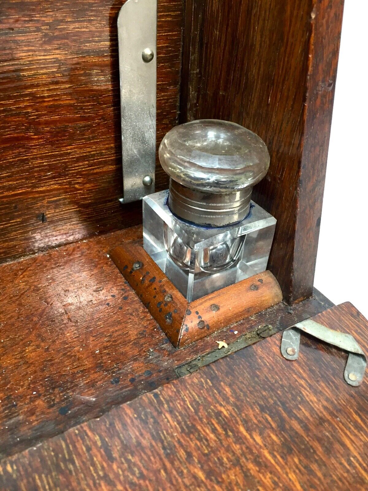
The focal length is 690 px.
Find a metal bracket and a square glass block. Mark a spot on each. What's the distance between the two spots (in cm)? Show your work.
Metal bracket: at (330, 338), depth ≈ 23.9 cm
Square glass block: at (205, 247), depth ≈ 24.5 cm
Difference in the image plane ≈ 5.3 cm
Depth difference = 24.5 − 23.9 = 0.6 cm
Total distance = √(difference in the image plane² + depth difference²) = √(5.3² + 0.6²) = 5.3 cm
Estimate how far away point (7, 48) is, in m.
0.242
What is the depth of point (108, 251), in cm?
29.3
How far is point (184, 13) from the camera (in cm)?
26.8
